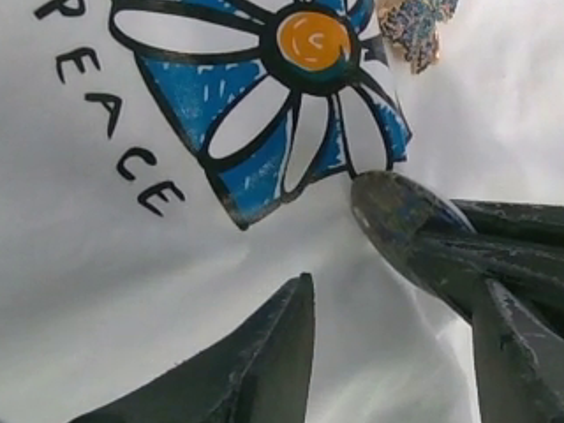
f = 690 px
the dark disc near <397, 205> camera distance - 16.3 cm
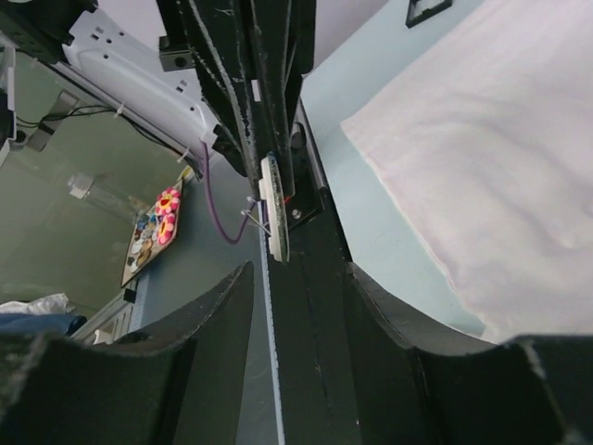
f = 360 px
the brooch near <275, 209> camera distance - 13.2 cm
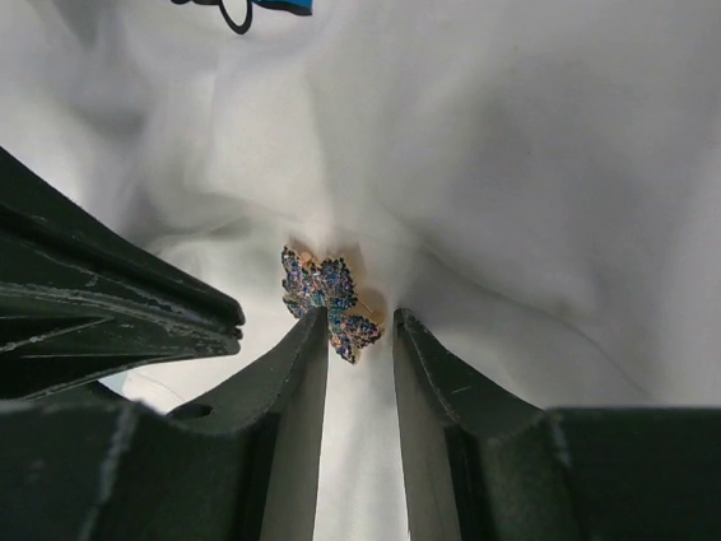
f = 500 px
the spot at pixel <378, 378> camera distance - 16.0 cm
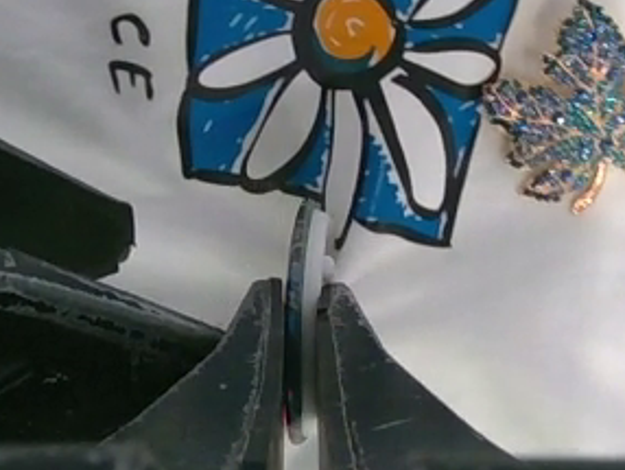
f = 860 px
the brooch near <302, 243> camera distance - 16.1 cm
